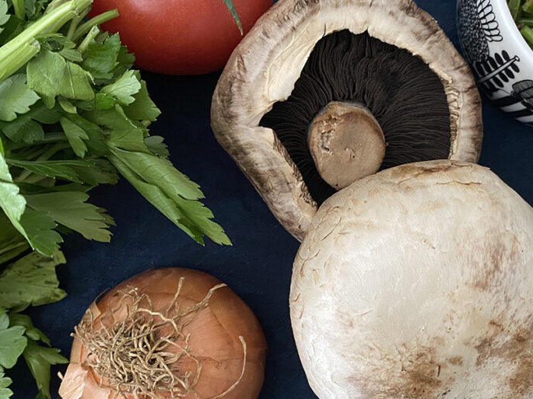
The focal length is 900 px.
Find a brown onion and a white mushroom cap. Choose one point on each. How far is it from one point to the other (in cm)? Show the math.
Brown onion: pixel (166, 362), depth ≈ 34.0 cm
White mushroom cap: pixel (431, 299), depth ≈ 29.9 cm
Offset across the image ≈ 9.6 cm
Depth offset = 34.0 − 29.9 = 4.1 cm
Total distance = √(offset across the image² + depth offset²) = √(9.6² + 4.1²) = 10.4 cm
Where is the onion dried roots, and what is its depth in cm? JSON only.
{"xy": [145, 354], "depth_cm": 33.8}
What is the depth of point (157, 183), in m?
0.317
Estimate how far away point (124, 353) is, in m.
0.337
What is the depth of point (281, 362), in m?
0.390
